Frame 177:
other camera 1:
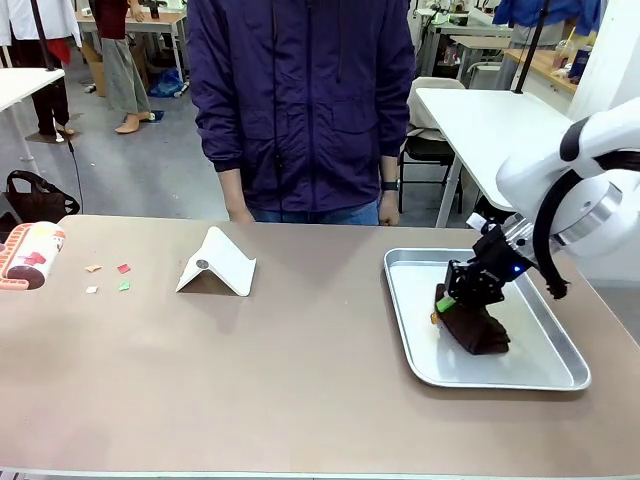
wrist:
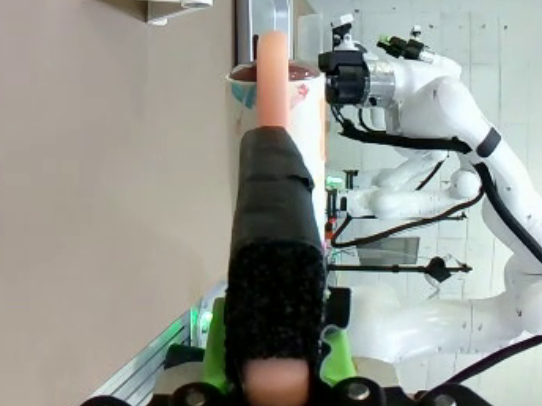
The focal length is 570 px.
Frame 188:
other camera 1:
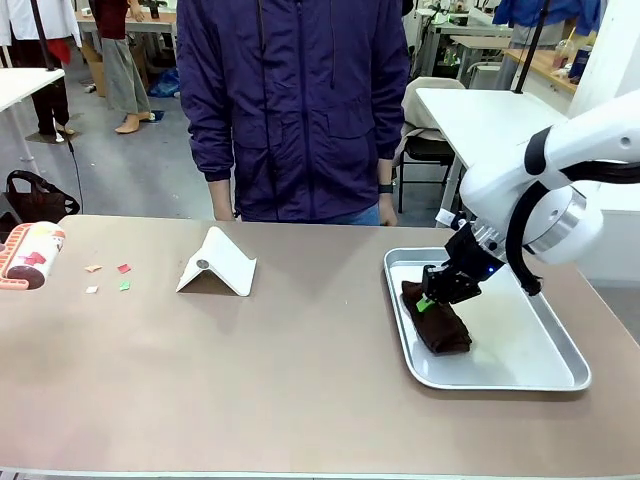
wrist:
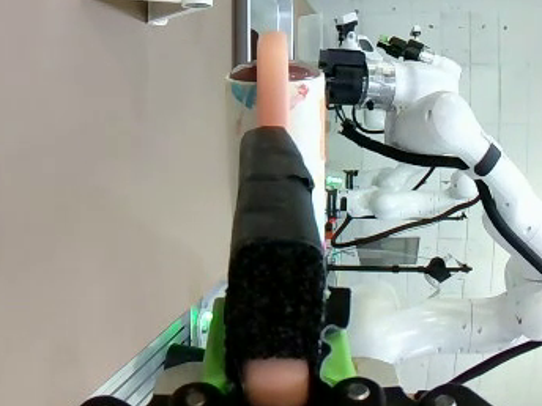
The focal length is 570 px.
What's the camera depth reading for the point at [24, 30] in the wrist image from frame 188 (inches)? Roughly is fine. around 14 inches
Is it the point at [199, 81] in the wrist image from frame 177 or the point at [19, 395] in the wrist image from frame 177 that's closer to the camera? the point at [19, 395] in the wrist image from frame 177
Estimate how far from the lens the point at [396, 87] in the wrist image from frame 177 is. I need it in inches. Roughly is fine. around 37 inches
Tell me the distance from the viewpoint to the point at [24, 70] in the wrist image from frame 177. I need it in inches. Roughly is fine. around 14 inches
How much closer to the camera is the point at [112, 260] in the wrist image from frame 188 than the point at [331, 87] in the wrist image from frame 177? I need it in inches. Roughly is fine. 17 inches
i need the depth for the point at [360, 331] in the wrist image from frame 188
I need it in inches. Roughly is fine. around 41 inches
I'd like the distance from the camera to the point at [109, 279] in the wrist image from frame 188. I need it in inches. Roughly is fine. around 19 inches
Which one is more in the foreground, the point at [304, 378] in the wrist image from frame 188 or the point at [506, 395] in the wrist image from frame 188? the point at [304, 378] in the wrist image from frame 188
